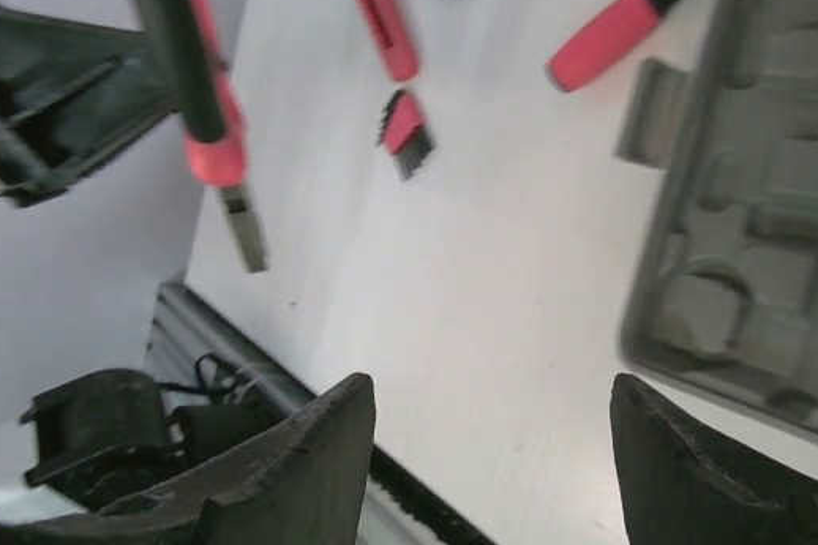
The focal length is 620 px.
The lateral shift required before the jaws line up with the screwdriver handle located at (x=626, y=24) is 61mm right.
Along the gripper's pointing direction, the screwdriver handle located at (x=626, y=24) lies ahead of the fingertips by 196mm.
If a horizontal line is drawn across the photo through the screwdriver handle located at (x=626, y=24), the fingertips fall below it.
